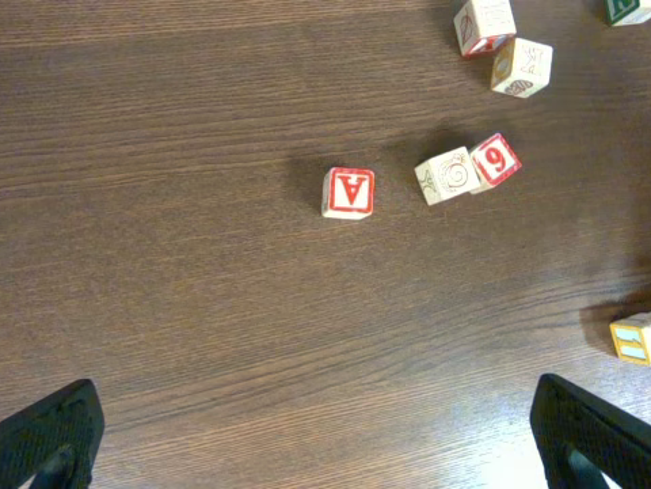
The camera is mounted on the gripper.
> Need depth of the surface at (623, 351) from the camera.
The distance between the lens and the surface at (623, 351) is 34.3 centimeters.
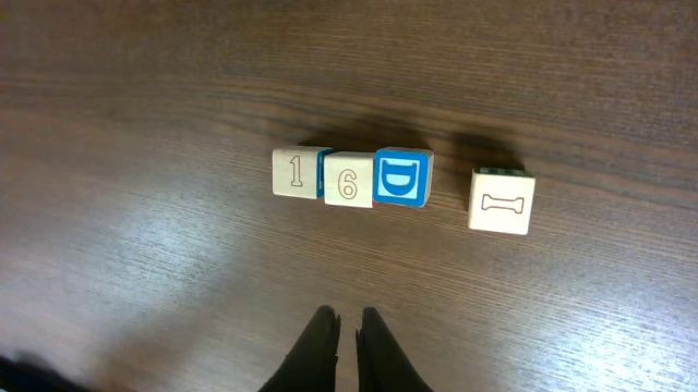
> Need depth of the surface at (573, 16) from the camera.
The distance between the lens and the surface at (573, 16) is 18.3 centimeters.
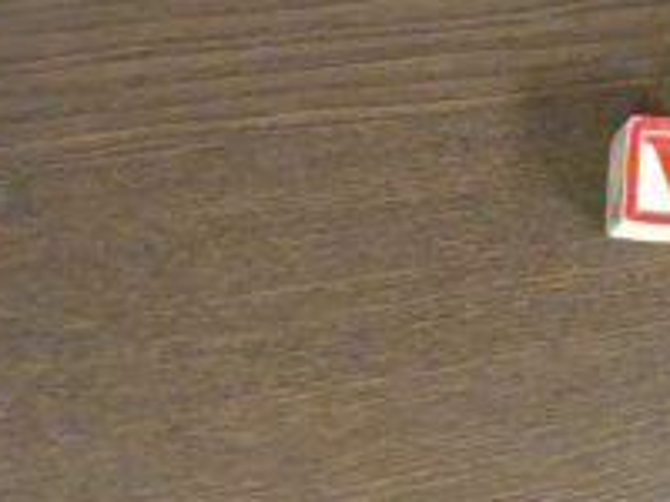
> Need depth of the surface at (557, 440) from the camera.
The distance between the lens and the surface at (557, 440) is 30.7 centimeters.
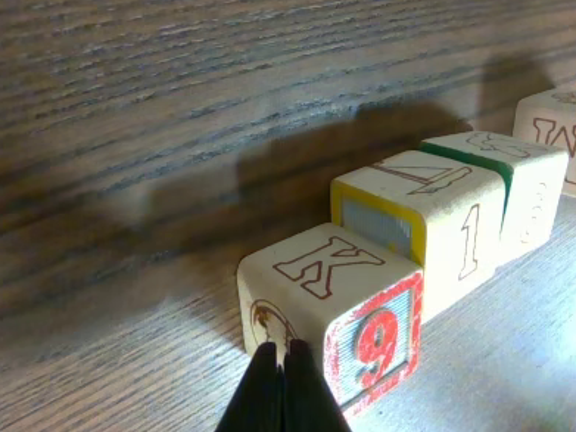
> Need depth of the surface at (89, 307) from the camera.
The distance between the lens and the surface at (89, 307) is 9.2 centimeters.
